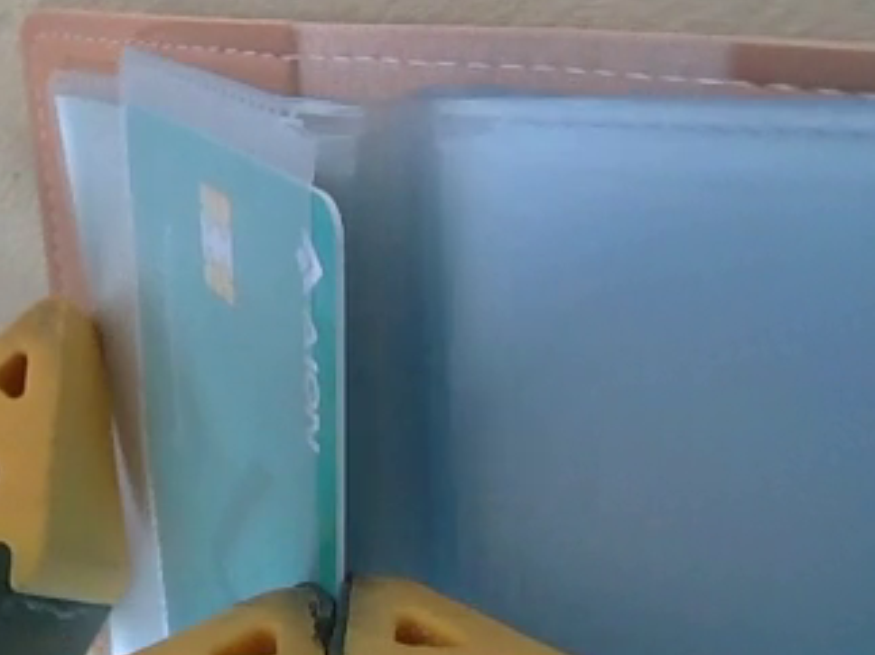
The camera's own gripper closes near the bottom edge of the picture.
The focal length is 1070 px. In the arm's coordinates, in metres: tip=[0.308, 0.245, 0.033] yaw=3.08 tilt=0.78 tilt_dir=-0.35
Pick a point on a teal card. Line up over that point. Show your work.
Teal card: pixel (237, 242)
Spot straight below the gripper: (474, 551)
Gap right in the picture ≈ -0.028 m
Gap up in the picture ≈ 0.028 m
Picture right, in the arm's axes = (cos(yaw), sin(yaw)) = (cos(3.08), sin(3.08)) = (-0.998, 0.062)
Picture up, in the arm's axes = (-sin(yaw), cos(yaw)) = (-0.062, -0.998)
Move = gap right · picture right + gap up · picture up = -0.028 · (-0.998, 0.062) + 0.028 · (-0.062, -0.998) = (0.026, -0.030) m
New position = tip + move = (0.308, 0.245) + (0.026, -0.030) = (0.334, 0.215) m
Distance to move = √(0.026² + (-0.030)²) = 0.040 m
Lined up before the move (within 0.02 m)? 0.040 ≥ 0.02, so no
